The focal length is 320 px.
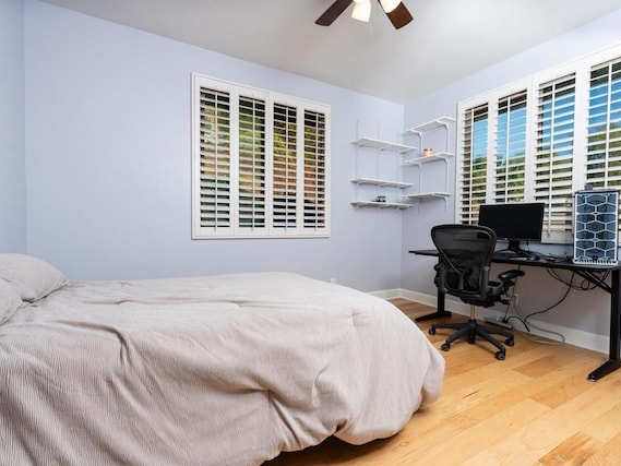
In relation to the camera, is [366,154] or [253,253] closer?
[253,253]

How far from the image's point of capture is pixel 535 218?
2776 millimetres

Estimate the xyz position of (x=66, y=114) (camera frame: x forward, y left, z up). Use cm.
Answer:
(261, 199, 97)

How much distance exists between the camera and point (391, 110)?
4318 mm

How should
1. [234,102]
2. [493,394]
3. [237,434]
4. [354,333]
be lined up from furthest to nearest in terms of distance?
[234,102]
[493,394]
[354,333]
[237,434]

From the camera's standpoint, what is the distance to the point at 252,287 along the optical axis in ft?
6.11

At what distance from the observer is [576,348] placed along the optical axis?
104 inches

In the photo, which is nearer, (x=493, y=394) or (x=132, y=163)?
(x=493, y=394)

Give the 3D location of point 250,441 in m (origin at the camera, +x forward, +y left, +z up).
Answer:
(1.17, 0.22, -0.76)

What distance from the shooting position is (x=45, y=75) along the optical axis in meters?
2.53

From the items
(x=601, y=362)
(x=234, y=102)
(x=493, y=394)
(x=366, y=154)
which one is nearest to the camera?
(x=493, y=394)

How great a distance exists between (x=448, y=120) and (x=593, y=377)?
2.82 m

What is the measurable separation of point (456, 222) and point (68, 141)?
3869mm

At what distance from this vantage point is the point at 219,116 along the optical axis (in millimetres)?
3225

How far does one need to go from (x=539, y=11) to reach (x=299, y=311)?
3020 mm

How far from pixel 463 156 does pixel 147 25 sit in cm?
341

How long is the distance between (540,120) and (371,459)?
125 inches

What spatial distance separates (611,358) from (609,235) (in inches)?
34.7

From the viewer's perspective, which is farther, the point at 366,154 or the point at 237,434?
the point at 366,154

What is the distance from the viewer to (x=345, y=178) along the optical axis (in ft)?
13.0

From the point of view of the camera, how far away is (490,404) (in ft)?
5.87

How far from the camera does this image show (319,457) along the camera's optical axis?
139 cm

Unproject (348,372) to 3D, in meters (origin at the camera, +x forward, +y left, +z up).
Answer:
(1.35, -0.16, -0.59)
